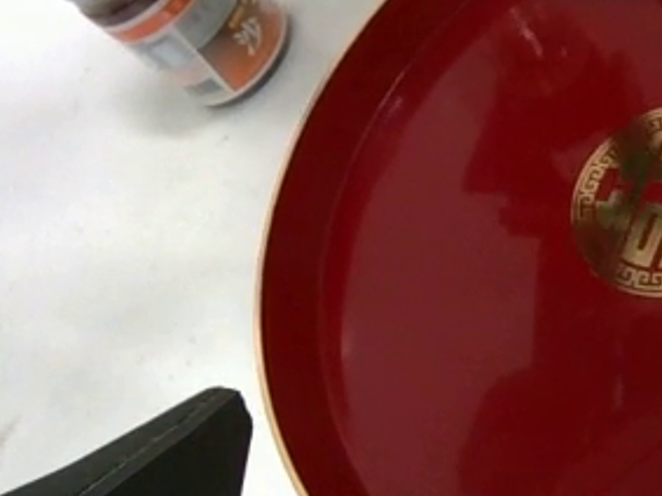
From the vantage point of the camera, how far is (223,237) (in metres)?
0.415

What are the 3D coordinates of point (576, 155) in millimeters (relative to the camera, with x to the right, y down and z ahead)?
(86, -32, 314)

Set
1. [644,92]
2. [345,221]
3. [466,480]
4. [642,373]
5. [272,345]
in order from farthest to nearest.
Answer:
1. [345,221]
2. [272,345]
3. [644,92]
4. [466,480]
5. [642,373]

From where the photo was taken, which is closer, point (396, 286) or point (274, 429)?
point (274, 429)

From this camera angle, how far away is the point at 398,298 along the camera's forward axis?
33.4cm

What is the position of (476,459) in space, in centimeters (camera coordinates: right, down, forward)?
(4.6, 6.7, 28.6)

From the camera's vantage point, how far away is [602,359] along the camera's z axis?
27.4 centimetres

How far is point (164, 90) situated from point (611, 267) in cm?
28.1

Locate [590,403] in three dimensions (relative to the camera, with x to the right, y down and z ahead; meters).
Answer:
(0.079, 0.047, 0.270)

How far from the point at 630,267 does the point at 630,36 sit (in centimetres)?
9.4

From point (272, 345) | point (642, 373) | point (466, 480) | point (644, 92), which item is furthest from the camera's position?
point (272, 345)

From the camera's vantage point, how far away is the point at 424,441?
300mm

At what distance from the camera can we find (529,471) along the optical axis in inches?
10.75

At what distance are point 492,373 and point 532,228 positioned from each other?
5.3 cm

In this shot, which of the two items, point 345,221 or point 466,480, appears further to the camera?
point 345,221

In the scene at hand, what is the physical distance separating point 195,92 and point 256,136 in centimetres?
3.8

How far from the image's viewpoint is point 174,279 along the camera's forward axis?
0.422 meters

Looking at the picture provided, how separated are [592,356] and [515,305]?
0.116 feet

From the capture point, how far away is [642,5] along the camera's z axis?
0.326 metres

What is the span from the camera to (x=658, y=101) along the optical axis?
0.303m

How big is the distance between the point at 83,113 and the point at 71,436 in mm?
192

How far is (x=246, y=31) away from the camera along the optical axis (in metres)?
0.426

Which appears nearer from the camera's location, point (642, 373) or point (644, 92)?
point (642, 373)
